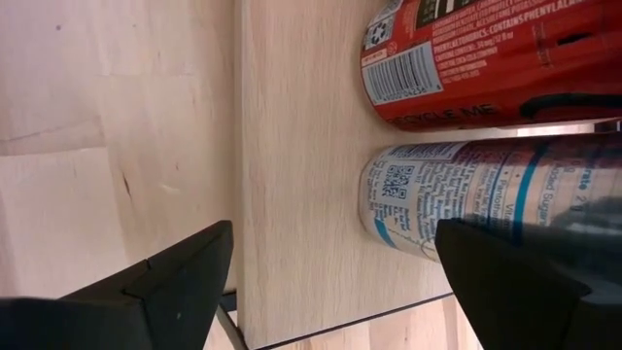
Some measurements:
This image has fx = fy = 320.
> how far should the hand go to the side and up or down to be in front of the red can
A: 4.1cm left, 5.5cm down B: 4.1cm left, 5.5cm up C: 4.1cm right, 5.5cm up D: 4.1cm right, 5.5cm down
C: 4.1cm right, 5.5cm up
> How far ahead of your fingertips is the red can, counting only the way the gripper faces in centimetres?
0.6cm
